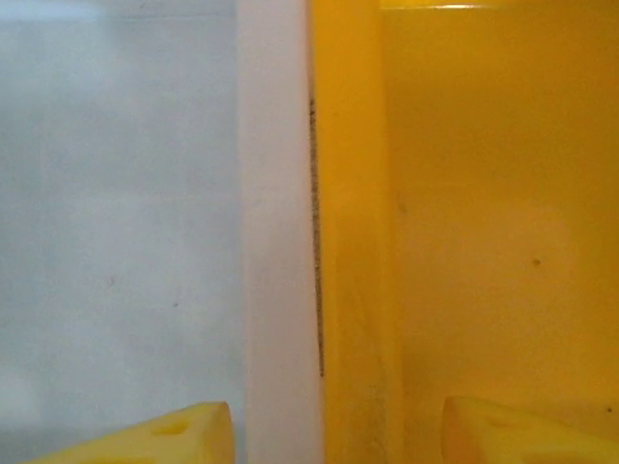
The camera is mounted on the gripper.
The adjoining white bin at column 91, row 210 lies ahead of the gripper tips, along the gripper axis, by 0.066 m.
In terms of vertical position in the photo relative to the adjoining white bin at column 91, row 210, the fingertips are further down.
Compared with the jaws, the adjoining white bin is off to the left.
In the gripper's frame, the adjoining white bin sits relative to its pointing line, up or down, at 0.016 m up.
